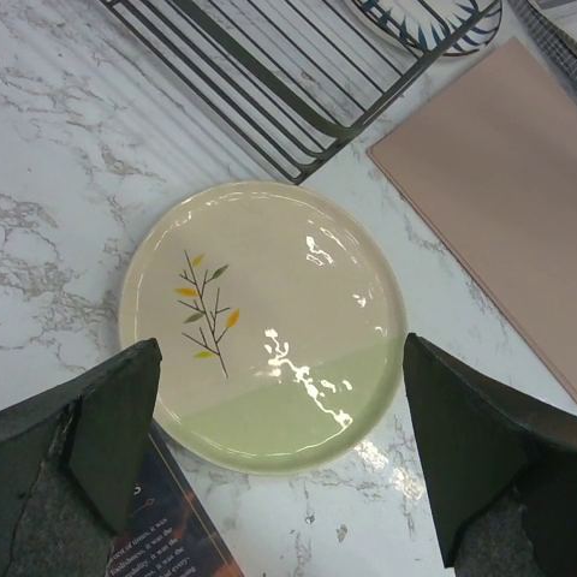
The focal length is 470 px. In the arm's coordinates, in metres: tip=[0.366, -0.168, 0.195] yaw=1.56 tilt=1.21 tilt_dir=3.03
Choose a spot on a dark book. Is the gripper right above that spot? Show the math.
Dark book: pixel (172, 540)
Going straight down, the gripper lands at: (212, 399)
Gap right in the picture ≈ -0.021 m
Gap up in the picture ≈ -0.082 m
Picture right, in the arm's axes = (cos(yaw), sin(yaw)) = (cos(1.56), sin(1.56)) = (0.011, 1.000)
Picture up, in the arm's axes = (-sin(yaw), cos(yaw)) = (-1.000, 0.011)
Move = gap right × picture right + gap up × picture up = -0.021 × (0.011, 1.000) + (-0.082) × (-1.000, 0.011) = (0.082, -0.022) m
New position = tip + move = (0.366, -0.168) + (0.082, -0.022) = (0.448, -0.190) m
Distance to move = √(0.082² + (-0.022)²) = 0.085 m
Lined up (within 0.02 m)? 0.085 ≥ 0.02, so no
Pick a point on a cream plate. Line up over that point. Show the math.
Cream plate: pixel (266, 293)
Going straight down, the gripper lands at: (212, 399)
Gap right in the picture ≈ 0.036 m
Gap up in the picture ≈ 0.075 m
Picture right, in the arm's axes = (cos(yaw), sin(yaw)) = (cos(1.56), sin(1.56)) = (0.011, 1.000)
Picture up, in the arm's axes = (-sin(yaw), cos(yaw)) = (-1.000, 0.011)
Move = gap right × picture right + gap up × picture up = 0.036 × (0.011, 1.000) + 0.075 × (-1.000, 0.011) = (-0.075, 0.037) m
New position = tip + move = (0.366, -0.168) + (-0.075, 0.037) = (0.291, -0.131) m
Distance to move = √((-0.075)² + 0.037²) = 0.084 m
Lined up before the move (within 0.02 m)? 0.084 ≥ 0.02, so no
